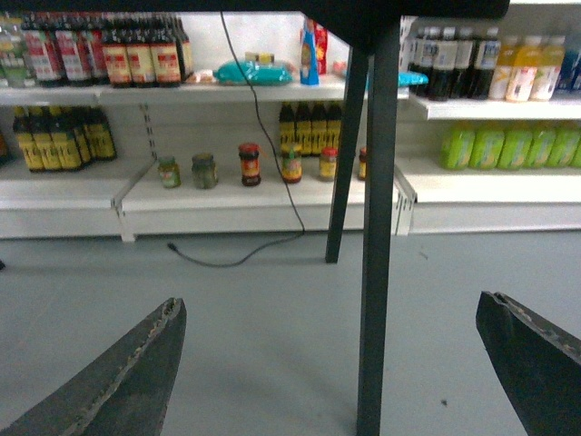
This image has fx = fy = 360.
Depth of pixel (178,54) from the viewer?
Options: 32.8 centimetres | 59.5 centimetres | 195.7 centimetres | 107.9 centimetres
107.9 centimetres
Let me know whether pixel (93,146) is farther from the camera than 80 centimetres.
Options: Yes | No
Yes
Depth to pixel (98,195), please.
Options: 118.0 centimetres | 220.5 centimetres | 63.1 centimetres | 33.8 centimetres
118.0 centimetres
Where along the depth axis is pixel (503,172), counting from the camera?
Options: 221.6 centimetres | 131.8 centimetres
131.8 centimetres
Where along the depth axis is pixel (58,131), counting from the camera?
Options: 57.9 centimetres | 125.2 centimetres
125.2 centimetres
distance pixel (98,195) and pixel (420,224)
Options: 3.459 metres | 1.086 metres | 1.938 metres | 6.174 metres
1.086 metres
